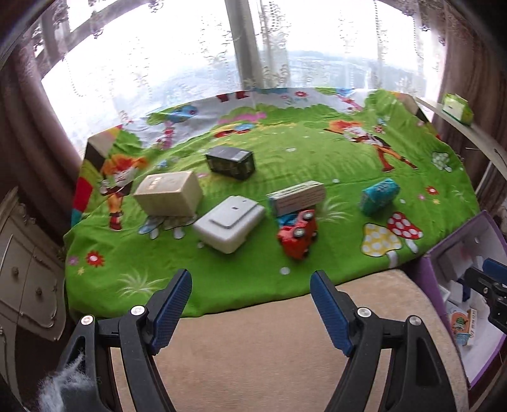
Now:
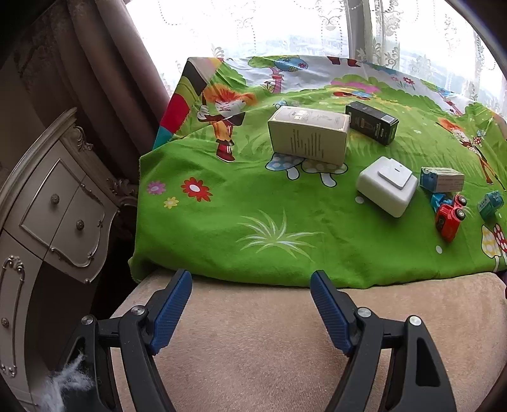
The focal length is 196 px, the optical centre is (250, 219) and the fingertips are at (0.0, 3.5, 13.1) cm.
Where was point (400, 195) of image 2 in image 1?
[225, 235]
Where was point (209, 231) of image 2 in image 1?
[101, 287]
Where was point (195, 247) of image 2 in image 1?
[95, 299]
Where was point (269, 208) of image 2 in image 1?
[136, 265]
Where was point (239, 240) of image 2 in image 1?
[118, 291]
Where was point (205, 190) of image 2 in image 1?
[100, 258]
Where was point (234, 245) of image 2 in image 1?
[115, 294]
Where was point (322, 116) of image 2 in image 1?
[169, 180]
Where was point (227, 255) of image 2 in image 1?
[111, 301]
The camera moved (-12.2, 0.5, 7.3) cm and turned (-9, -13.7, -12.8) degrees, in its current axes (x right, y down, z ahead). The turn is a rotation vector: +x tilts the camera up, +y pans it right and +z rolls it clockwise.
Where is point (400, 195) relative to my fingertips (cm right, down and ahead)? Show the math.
In image 1: (225, 235)
Lens distortion: too large to triangulate
Depth ≈ 14.9 cm
Right of the camera ≈ 14.7 cm
Down from the camera ≈ -2.3 cm
From the fingertips = (right, down, depth) − fingertips = (14.7, -2.3, 14.9) − (0.0, 3.5, 13.1) = (14.7, -5.8, 1.8) cm
Would the fingertips close on that exact spot? no
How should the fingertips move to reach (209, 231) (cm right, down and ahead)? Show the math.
In image 1: (101, 287)
Lens distortion: too large to triangulate
Depth ≈ 17.4 cm
Right of the camera = (x − centre x) × depth / focal length = (209 − 250) × 17.4 / 196 = -3.6 cm
Down from the camera = (y − centre y) × depth / focal length = (231 − 219) × 17.4 / 196 = 1.1 cm
From the fingertips = (right, down, depth) − fingertips = (-3.6, 1.1, 17.4) − (0.0, 3.5, 13.1) = (-3.6, -2.4, 4.3) cm
Would the fingertips close on that exact spot? no
